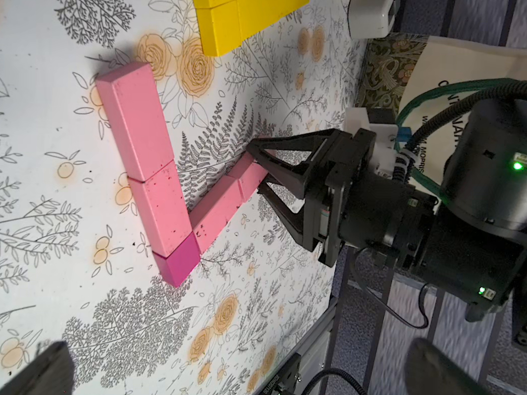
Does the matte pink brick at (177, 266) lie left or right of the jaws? Should be left.
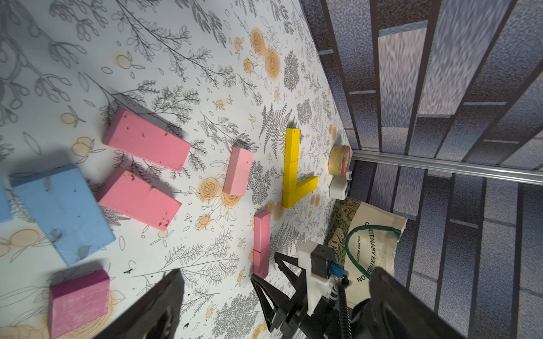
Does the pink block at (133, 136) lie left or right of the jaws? Should be left.
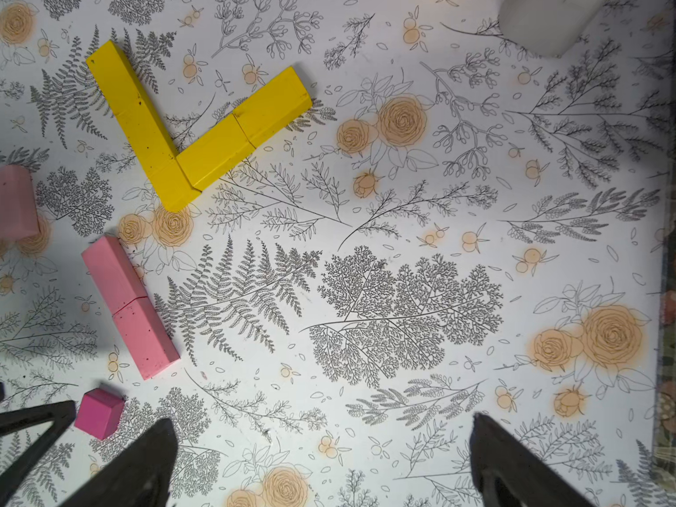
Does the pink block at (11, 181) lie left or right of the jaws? Should be left.
